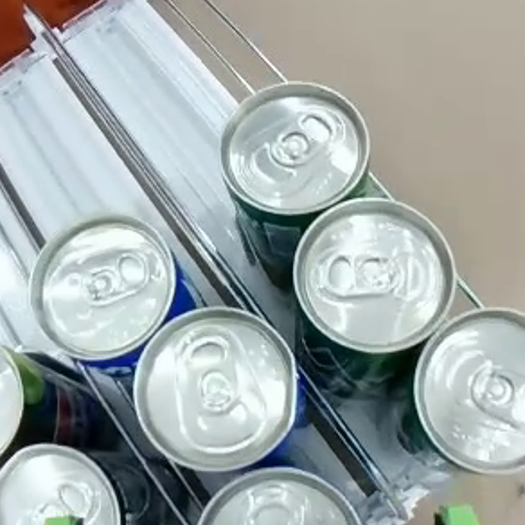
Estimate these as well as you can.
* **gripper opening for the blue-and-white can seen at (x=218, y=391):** 5.1 cm.
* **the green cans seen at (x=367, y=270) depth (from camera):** 20.2 cm.
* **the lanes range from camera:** 38.5 cm.
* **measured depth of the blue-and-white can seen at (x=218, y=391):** 19.8 cm.
